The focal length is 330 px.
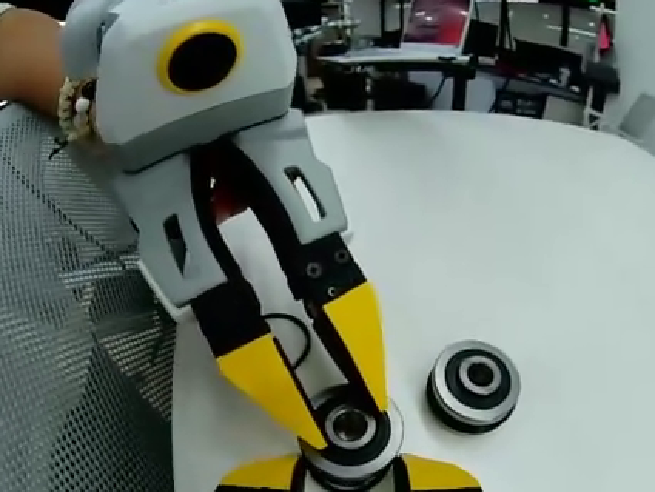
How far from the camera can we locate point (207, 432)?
4.98 inches

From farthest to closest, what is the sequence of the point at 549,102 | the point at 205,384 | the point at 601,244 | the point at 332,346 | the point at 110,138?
the point at 549,102 → the point at 601,244 → the point at 205,384 → the point at 332,346 → the point at 110,138

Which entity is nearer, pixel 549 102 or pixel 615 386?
pixel 615 386

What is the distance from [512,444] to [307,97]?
396.7 cm

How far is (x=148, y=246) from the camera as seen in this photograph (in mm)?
105

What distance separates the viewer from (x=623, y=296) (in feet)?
0.57

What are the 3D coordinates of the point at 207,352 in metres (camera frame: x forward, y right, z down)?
(0.166, -0.068, 0.057)

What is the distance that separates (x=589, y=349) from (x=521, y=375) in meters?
0.06

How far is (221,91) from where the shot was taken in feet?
0.30

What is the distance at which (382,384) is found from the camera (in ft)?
0.37

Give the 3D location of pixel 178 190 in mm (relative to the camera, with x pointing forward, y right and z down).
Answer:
(109, -54, -21)

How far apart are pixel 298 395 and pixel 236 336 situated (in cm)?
2.9

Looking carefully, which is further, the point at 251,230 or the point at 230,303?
the point at 251,230

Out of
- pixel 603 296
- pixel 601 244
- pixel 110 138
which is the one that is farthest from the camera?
pixel 601 244

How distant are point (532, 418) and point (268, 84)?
17.9 centimetres

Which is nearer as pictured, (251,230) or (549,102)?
(251,230)

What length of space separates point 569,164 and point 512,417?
1.465 feet

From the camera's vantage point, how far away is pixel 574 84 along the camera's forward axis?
1.68 m

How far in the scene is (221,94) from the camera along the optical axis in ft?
0.30

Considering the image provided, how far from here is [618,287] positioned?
0.599 feet

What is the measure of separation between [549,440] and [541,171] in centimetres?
35.6

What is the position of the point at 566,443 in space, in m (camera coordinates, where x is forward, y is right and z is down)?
(0.103, 0.114, 0.089)

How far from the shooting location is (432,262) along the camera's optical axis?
0.21 metres
